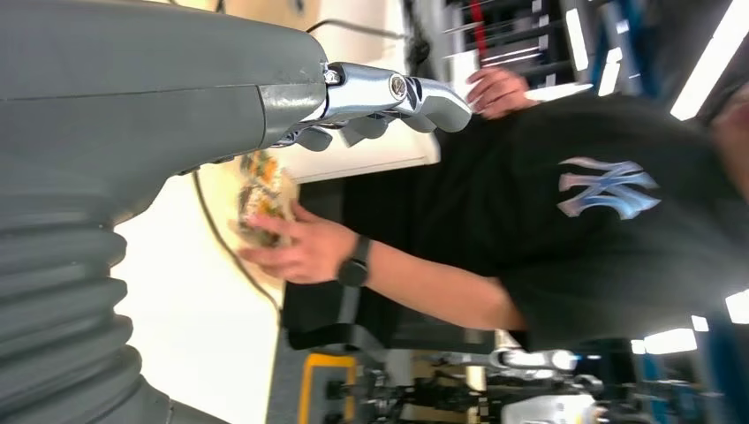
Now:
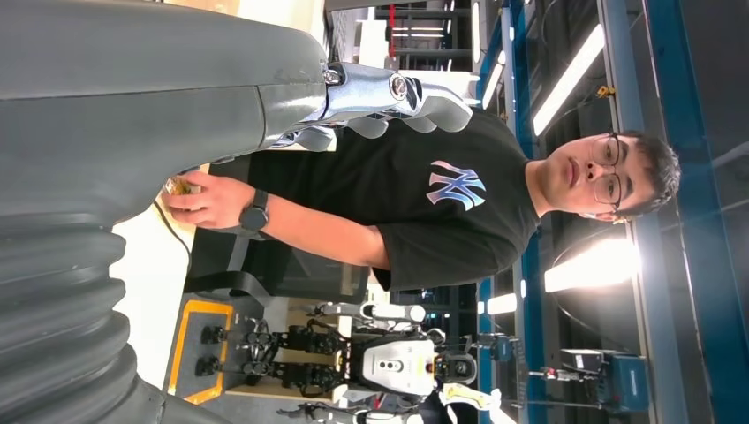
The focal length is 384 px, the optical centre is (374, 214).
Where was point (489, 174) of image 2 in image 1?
[660, 165]
